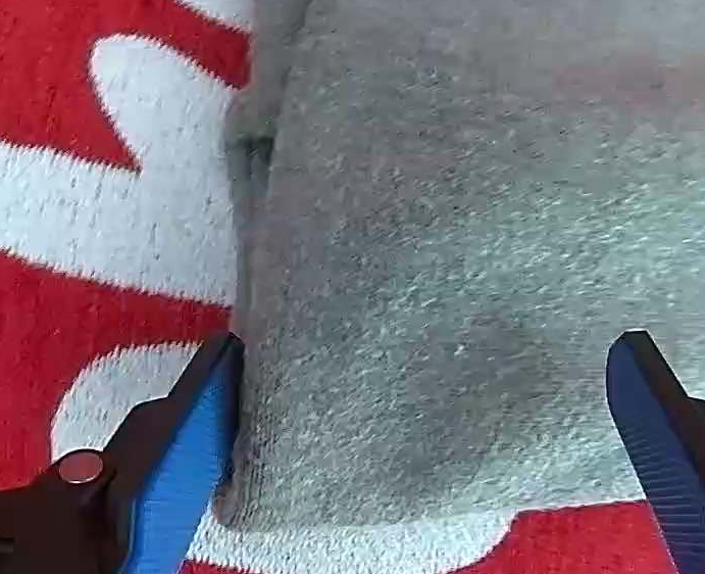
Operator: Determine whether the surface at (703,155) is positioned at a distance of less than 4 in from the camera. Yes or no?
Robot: no
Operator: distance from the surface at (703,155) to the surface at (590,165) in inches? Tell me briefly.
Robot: Looks like 1.4 in.
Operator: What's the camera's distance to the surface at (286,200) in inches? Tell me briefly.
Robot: Looks like 5.0 in.
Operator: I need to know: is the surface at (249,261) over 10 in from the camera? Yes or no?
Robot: no
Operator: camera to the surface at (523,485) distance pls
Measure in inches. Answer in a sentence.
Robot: It's roughly 5.4 in from the lens.
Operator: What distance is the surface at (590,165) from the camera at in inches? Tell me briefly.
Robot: About 5.1 in from the camera.
